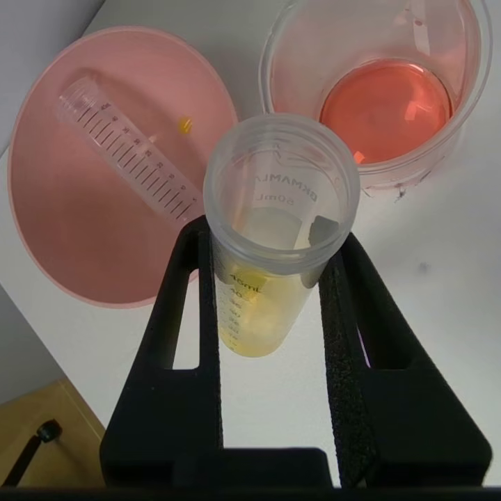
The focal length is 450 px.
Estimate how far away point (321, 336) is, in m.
0.277
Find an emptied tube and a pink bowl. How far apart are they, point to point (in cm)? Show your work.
Emptied tube: at (129, 156), depth ≈ 26.3 cm
Pink bowl: at (64, 229), depth ≈ 28.5 cm
Difference in the image plane ≈ 6.2 cm
Depth difference = 28.5 - 26.3 = 2.2 cm
Distance = √(difference in the image plane² + depth difference²) = √(6.2² + 2.2²) = 6.6 cm
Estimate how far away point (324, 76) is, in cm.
24.1
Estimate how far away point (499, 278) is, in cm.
23.9
